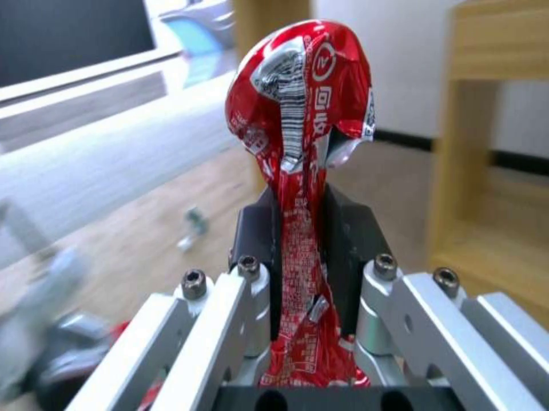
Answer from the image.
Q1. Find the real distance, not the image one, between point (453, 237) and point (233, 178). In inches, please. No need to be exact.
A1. 39 inches

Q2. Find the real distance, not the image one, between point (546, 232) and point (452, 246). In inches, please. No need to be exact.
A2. 8 inches

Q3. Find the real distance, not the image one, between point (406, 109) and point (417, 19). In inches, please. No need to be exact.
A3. 11 inches

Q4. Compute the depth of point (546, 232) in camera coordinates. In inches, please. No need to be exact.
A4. 25 inches

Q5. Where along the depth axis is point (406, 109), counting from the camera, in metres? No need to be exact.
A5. 1.24 metres

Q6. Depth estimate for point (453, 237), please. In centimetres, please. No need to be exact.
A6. 67 centimetres

